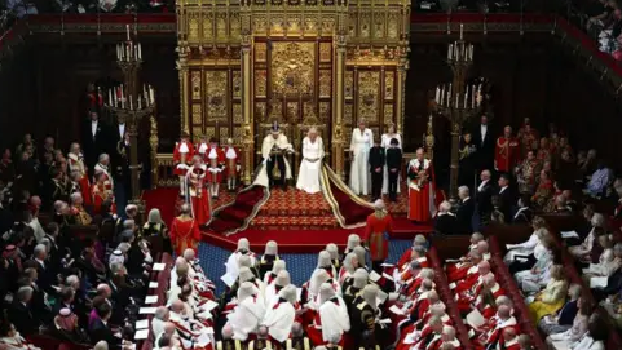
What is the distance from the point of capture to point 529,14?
29097 millimetres

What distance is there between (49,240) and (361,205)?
7.73m

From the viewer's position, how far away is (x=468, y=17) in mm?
29014

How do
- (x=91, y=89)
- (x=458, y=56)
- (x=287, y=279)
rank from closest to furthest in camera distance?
(x=287, y=279)
(x=458, y=56)
(x=91, y=89)

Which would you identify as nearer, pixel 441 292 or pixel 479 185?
pixel 441 292

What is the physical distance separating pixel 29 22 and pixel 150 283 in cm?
1063

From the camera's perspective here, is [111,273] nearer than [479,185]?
Yes

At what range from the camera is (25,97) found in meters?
29.6

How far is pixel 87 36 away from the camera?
29257 millimetres

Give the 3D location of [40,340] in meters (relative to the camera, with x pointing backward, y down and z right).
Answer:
(-18.33, 2.46, -4.02)

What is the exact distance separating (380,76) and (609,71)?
19.9 ft

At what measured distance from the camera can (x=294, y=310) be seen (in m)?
18.9

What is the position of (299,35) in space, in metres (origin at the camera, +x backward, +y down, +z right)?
(-28.41, -3.22, -0.27)

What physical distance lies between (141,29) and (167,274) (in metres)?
9.58

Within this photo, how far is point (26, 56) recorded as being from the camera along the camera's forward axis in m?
29.6

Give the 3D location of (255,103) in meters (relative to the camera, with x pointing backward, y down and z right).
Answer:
(-28.89, -1.67, -1.30)

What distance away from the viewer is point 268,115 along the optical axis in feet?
95.0

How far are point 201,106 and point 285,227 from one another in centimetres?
470

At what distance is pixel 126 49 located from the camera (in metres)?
27.2

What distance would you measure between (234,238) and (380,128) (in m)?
5.57

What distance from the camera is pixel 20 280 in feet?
62.4

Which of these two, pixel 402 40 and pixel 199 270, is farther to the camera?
pixel 402 40

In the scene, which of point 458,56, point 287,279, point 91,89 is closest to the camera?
point 287,279
